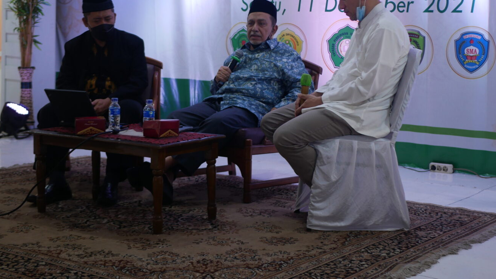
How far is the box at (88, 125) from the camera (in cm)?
448.5
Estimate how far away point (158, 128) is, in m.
4.348
